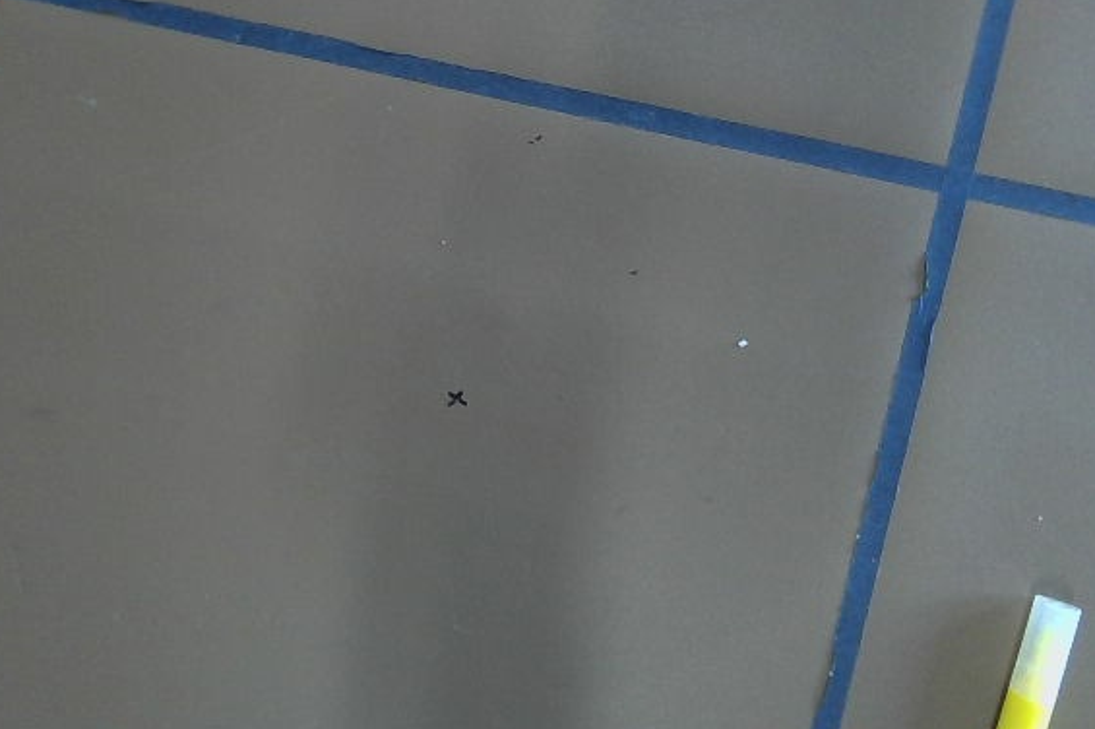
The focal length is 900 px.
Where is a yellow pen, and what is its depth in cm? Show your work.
Position in the image: (1024, 720)
Edge pixels: (1008, 685), (1054, 699)
Size in pixels = √((1054 - 1008)² + (699 - 685)²) = 48 px
Actual size ≈ 1.7 cm
Depth = focal length · actual size / size in pixels = 900 · 1.7 / 48 = 31.9 cm
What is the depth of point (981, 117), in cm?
33.7
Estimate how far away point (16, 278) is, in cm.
37.3
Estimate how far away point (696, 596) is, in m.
0.344
